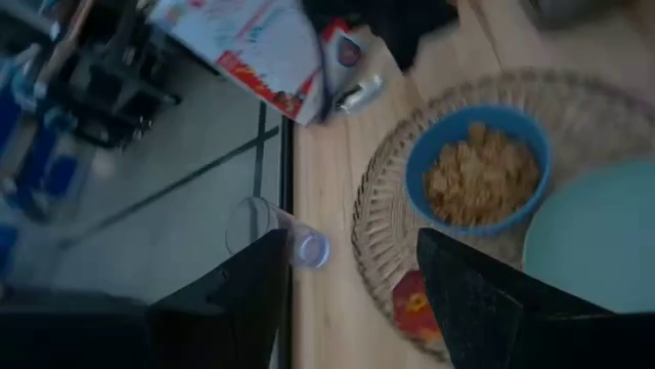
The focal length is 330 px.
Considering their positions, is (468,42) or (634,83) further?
(468,42)

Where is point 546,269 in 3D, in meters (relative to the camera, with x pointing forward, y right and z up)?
(0.324, 0.214, -0.080)

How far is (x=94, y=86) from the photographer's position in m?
3.44

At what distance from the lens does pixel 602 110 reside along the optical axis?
0.36 metres

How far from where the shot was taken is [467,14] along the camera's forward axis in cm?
53.3

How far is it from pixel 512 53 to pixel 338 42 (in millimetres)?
292

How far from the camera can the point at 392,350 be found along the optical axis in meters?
0.41

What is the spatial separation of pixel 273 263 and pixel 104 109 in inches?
168.40

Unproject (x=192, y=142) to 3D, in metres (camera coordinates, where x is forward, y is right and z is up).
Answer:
(3.018, -1.249, 0.406)

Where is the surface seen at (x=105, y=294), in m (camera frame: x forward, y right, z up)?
(2.850, -1.945, -0.930)

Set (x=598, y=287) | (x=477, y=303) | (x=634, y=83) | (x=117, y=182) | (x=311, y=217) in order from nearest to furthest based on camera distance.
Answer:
(x=477, y=303) < (x=598, y=287) < (x=634, y=83) < (x=311, y=217) < (x=117, y=182)

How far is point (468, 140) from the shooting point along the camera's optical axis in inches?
15.84

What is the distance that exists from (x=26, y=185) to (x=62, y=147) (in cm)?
60.4

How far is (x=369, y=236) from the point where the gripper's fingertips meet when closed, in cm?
38.1

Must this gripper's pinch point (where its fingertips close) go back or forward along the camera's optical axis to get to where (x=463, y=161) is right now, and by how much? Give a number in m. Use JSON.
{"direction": "forward", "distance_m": 0.270}

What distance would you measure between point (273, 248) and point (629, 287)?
35.7 cm

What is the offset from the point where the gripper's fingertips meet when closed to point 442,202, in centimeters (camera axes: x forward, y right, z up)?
(27.6, 12.1, 0.2)

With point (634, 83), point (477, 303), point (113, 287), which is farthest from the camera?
point (113, 287)

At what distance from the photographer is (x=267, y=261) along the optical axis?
0.08m

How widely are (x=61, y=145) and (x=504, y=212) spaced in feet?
17.44

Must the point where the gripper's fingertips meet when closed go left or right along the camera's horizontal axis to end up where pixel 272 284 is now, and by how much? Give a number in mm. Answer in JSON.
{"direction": "left", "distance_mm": 25}

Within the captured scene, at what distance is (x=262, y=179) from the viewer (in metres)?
2.17

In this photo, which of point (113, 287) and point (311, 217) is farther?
point (113, 287)

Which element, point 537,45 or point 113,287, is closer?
point 537,45

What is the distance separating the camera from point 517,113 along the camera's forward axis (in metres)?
0.35

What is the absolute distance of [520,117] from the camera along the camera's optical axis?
0.35 meters

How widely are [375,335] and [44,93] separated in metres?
4.24
